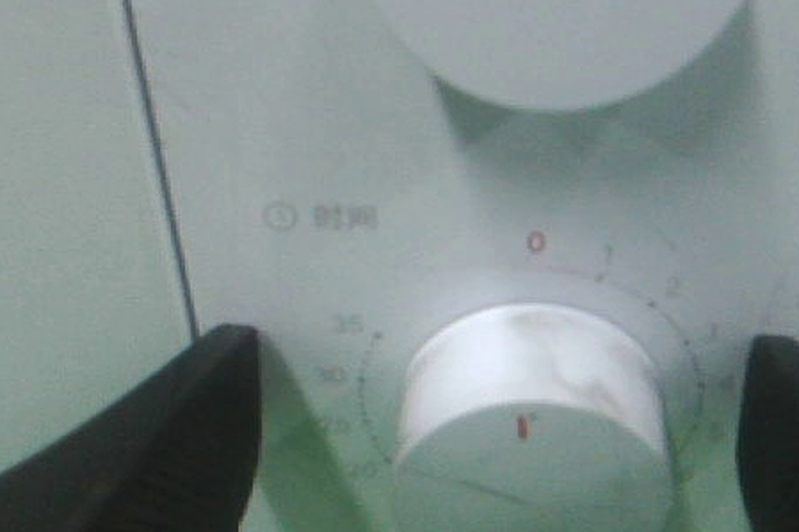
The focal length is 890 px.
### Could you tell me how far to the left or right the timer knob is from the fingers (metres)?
Something like 0.003 m right.

